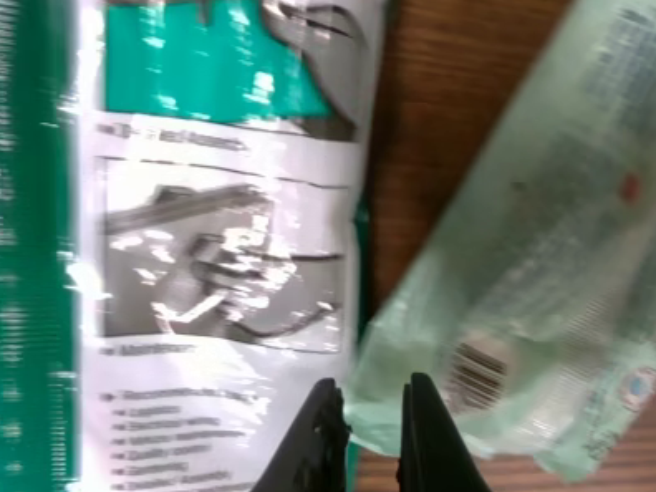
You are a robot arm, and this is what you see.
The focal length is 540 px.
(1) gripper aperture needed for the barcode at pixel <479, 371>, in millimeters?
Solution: It measures about 12 mm.
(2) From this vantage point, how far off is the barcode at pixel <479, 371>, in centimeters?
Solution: 11.8 cm from the camera.
